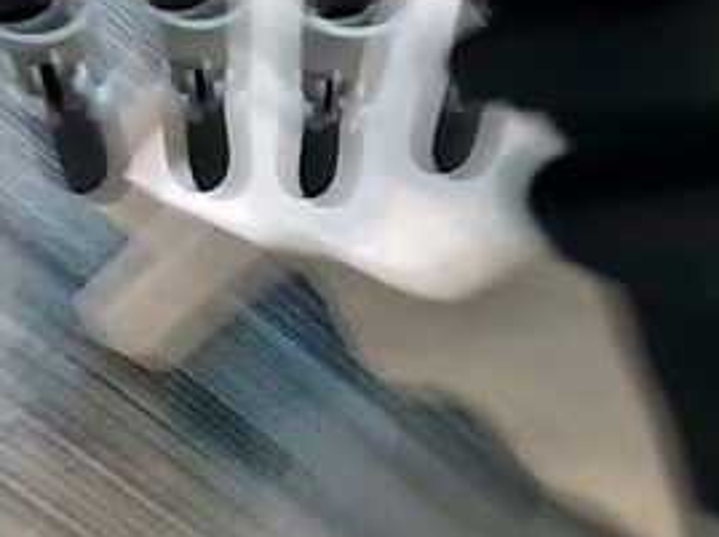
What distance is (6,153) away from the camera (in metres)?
0.59

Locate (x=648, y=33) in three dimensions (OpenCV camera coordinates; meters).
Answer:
(0.020, -0.017, 0.059)

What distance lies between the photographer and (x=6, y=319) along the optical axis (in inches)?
23.07

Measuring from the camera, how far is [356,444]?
0.69 m

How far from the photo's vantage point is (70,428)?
1.969 ft

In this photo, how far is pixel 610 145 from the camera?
2.65 inches

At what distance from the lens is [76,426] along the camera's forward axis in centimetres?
60.2

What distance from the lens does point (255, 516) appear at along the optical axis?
2.150ft

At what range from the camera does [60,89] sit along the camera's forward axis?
14.6 cm

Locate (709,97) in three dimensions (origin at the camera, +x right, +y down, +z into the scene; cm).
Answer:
(2.3, -1.2, 5.8)

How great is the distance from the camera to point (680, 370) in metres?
0.08
